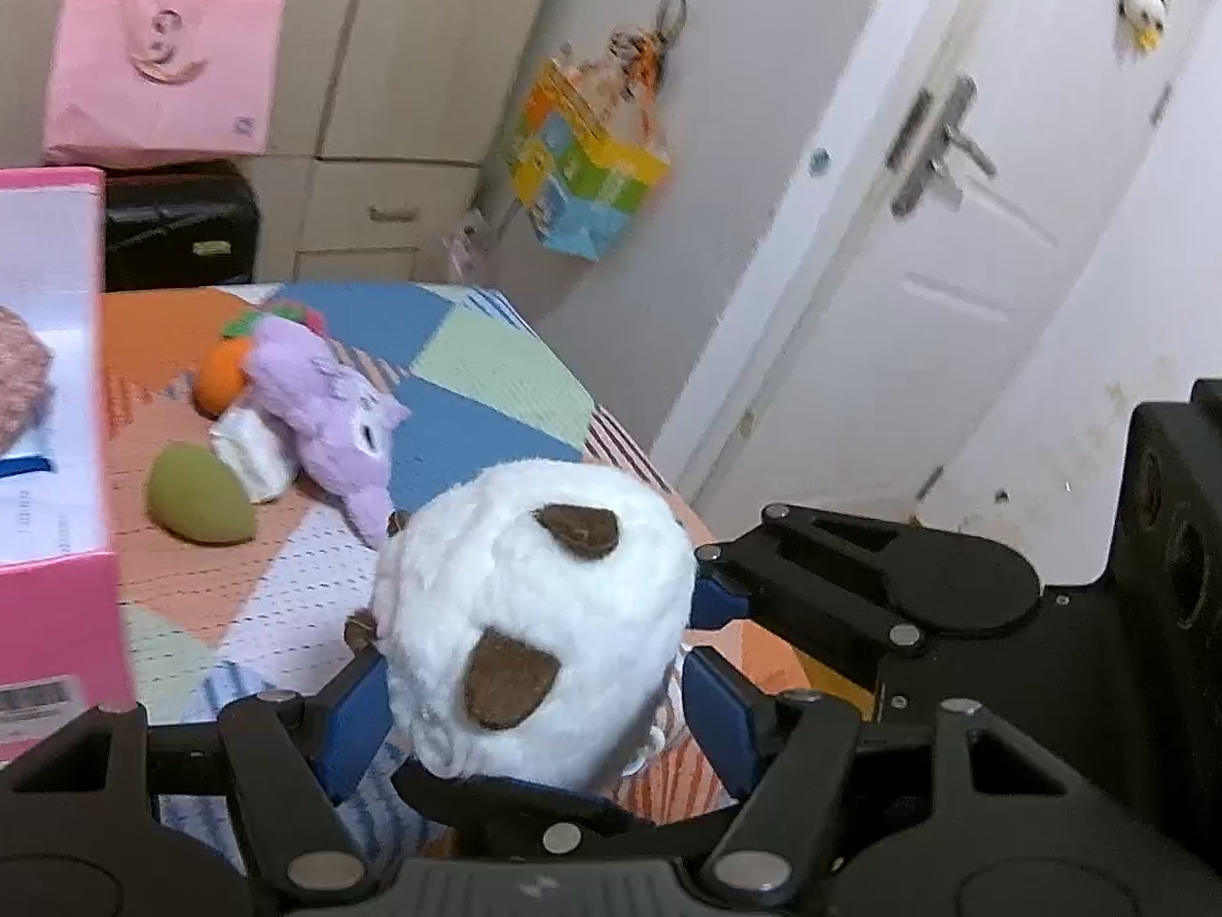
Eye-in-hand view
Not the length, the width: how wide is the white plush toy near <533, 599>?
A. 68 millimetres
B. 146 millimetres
A.
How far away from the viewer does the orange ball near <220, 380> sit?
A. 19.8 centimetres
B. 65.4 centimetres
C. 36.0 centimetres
C.
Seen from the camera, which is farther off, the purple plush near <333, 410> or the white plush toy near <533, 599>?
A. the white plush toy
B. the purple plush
B.
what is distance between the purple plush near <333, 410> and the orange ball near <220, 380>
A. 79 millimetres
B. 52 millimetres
A.
